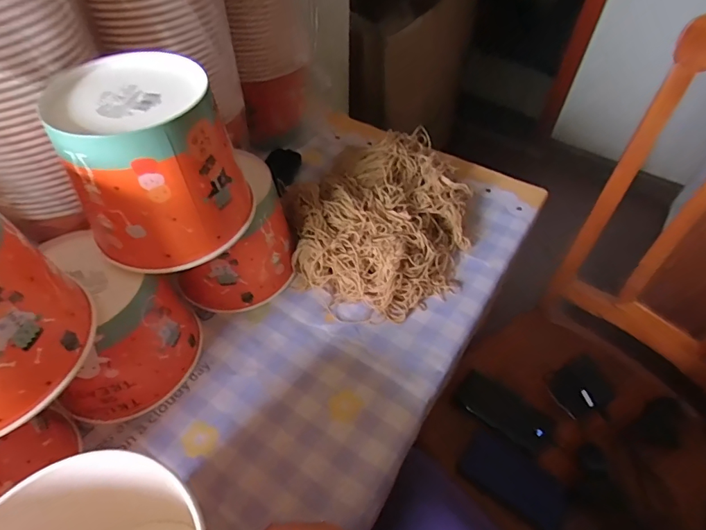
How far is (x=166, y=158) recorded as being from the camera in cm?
34.5

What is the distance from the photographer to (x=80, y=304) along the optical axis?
1.218 feet

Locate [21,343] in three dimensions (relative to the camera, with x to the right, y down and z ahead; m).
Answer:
(-0.228, 0.054, 0.305)

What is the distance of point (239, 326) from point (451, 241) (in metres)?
0.298

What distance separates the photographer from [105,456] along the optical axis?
1.016 ft

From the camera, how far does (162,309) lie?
0.444 m

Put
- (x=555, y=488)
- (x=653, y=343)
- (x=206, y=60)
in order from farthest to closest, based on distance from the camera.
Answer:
(x=653, y=343) > (x=555, y=488) > (x=206, y=60)

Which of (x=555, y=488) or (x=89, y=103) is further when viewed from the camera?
(x=555, y=488)

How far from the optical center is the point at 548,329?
912 mm

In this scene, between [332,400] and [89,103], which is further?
[332,400]

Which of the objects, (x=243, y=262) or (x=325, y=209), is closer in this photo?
(x=243, y=262)

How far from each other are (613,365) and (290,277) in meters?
0.687

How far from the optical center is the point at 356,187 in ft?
2.004

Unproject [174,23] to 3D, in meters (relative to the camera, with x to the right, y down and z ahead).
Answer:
(-0.184, -0.248, 0.455)

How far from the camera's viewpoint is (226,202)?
414 mm

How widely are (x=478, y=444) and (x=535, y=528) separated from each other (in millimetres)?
136

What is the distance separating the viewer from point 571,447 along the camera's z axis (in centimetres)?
71.4

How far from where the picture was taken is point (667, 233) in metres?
0.791

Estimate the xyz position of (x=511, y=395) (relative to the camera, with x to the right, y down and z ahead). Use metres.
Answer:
(0.273, 0.225, 0.762)

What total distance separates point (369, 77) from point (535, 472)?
97.8 centimetres

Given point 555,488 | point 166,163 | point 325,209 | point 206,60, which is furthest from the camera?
point 555,488

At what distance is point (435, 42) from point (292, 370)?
1.259m

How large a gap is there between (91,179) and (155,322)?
5.82 inches
